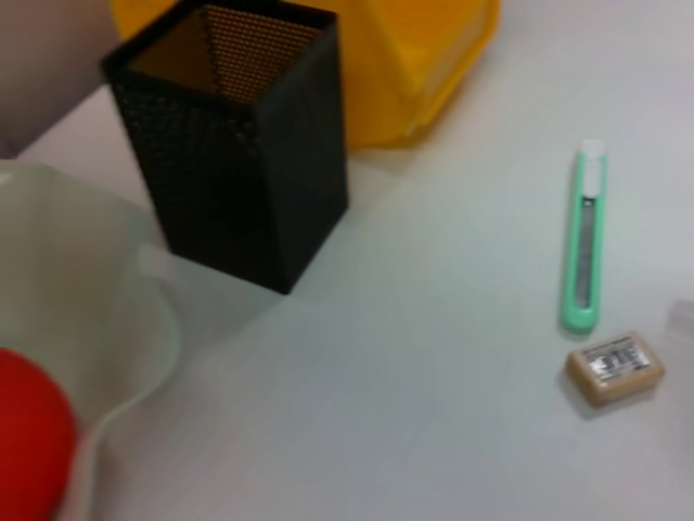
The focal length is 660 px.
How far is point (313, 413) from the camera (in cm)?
27.3
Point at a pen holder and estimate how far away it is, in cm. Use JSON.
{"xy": [239, 142], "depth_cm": 25.2}
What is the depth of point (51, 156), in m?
0.391
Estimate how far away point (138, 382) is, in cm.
24.4
